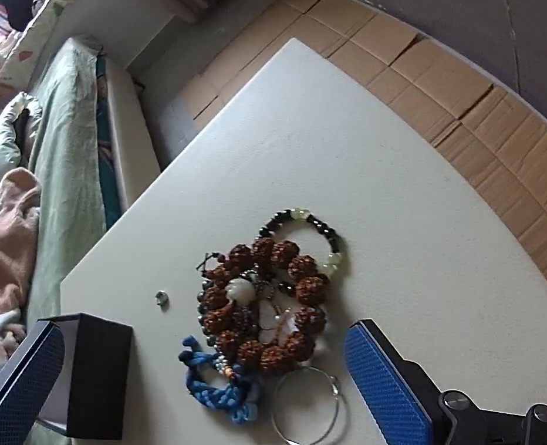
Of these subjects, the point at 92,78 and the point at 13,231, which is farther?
the point at 92,78

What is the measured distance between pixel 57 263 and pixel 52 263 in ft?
0.05

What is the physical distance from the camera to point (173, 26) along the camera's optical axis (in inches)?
59.89

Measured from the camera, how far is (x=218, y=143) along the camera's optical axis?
33.8cm

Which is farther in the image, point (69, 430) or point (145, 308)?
point (145, 308)

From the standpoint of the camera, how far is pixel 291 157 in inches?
10.85

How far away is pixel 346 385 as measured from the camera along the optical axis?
0.616 feet

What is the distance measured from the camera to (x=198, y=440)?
0.23 m

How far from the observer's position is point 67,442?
30.2 centimetres

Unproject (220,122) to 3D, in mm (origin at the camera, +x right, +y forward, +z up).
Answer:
(-50, 347, 99)

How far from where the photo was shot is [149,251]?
0.34 metres

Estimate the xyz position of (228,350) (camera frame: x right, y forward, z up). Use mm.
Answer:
(-26, 216, -80)

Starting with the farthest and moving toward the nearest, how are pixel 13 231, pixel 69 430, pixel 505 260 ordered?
1. pixel 13 231
2. pixel 69 430
3. pixel 505 260

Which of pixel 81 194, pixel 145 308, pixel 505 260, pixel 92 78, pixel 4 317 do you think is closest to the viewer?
pixel 505 260

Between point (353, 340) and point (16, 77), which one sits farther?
point (16, 77)

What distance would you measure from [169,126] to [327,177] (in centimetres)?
116.6

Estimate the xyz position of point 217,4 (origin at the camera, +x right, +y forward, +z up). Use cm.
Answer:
(-21.8, 146.5, 102.4)

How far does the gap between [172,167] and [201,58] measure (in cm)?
116.7

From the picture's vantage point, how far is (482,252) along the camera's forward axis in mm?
169

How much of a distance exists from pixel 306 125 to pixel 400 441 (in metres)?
0.24

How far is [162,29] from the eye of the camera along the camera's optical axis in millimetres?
1526

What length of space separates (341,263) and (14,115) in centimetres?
110.6

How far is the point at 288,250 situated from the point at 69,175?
0.59 metres
